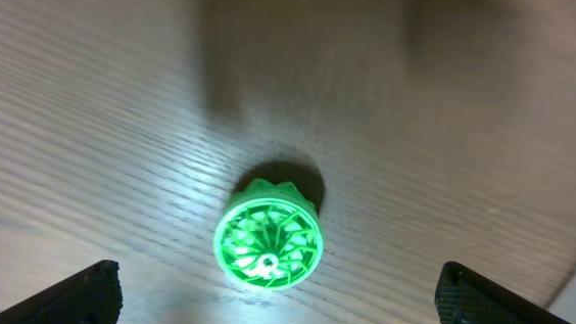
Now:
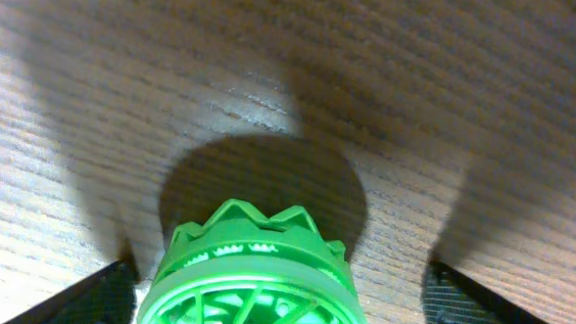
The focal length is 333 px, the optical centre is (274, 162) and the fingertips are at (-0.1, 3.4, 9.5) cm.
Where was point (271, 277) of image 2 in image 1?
[278, 199]
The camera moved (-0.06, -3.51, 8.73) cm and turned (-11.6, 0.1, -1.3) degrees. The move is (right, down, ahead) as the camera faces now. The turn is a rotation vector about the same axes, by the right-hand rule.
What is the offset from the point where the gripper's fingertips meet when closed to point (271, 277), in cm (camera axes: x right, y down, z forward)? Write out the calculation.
Match in image 1: (278, 199)
Lens distortion: small
Without the rotation = (278, 199) rotated by (11.6, -0.1, 1.3) degrees = (277, 131)
Shift in y = 131 − 277 = -146 px
Pixels from centre = 131 − 162 = -31 px
Depth = (focal length × move down − pixels from centre × move ahead) / shift = (333 × (-3.51) − (-31) × 8.73) / (-146) = (-1168.83 − (-270.63)) / (-146) = -898.2 / (-146) = 6.2 cm
Right of the camera = (x − centre x) × depth / focal length = (271 − 274) × 6.2 / 333 = -0.1 cm
Down from the camera = (y − centre y) × depth / focal length = (277 − 162) × 6.2 / 333 = 2.1 cm
Offset = (right, down, depth) − fingertips = (-0.1, 2.1, 6.2) − (-0.1, 3.4, 9.5) = (0.0, -1.3, -3.3) cm
Between the fingers? no
